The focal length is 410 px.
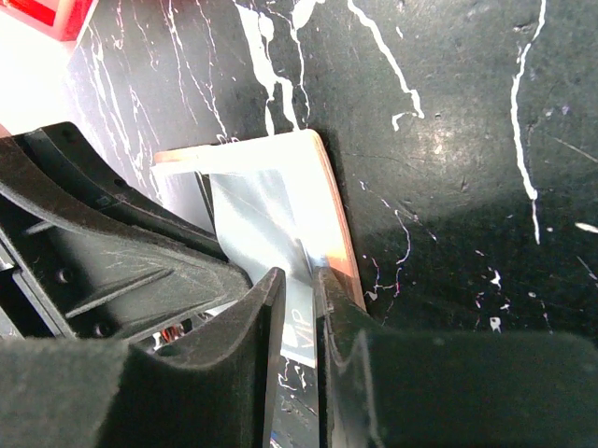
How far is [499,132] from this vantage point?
83 millimetres

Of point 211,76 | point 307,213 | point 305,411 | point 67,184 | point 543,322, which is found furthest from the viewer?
point 305,411

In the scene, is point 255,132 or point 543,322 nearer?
point 543,322

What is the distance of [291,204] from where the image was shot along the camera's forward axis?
142 millimetres

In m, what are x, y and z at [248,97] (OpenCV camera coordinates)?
(-0.019, -0.048, 0.154)

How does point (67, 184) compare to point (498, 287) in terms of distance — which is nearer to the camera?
point (498, 287)

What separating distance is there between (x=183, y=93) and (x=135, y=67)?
0.193ft

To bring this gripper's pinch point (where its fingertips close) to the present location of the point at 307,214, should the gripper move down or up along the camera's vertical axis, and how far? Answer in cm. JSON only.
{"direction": "up", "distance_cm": 2.2}

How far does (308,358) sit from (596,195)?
0.134 m

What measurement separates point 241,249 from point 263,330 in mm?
72

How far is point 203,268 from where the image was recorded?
0.178m

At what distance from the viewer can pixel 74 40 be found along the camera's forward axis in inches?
8.55

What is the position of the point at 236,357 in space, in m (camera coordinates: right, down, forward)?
(-0.011, 0.023, 0.070)

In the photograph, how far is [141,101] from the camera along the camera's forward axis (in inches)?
9.76

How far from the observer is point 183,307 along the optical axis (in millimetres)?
186

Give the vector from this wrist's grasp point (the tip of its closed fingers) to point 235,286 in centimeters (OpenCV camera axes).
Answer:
(-2.7, 0.8, 3.1)

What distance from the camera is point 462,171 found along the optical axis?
0.093 meters

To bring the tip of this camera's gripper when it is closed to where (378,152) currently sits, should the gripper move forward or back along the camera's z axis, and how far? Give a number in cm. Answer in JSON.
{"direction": "back", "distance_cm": 3.8}

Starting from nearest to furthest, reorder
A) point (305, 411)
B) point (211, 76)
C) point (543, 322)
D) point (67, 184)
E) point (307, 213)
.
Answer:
point (543, 322) < point (307, 213) < point (211, 76) < point (67, 184) < point (305, 411)

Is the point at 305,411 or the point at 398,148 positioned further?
the point at 305,411

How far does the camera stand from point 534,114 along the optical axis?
0.076 m

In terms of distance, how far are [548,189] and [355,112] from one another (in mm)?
55

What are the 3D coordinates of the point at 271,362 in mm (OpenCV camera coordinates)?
(-8, 42, 123)

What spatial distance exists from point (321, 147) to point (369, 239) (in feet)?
0.108

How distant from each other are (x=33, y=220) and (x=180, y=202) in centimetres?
6.7

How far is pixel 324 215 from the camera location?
0.133m

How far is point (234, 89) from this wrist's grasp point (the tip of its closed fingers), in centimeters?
7.7
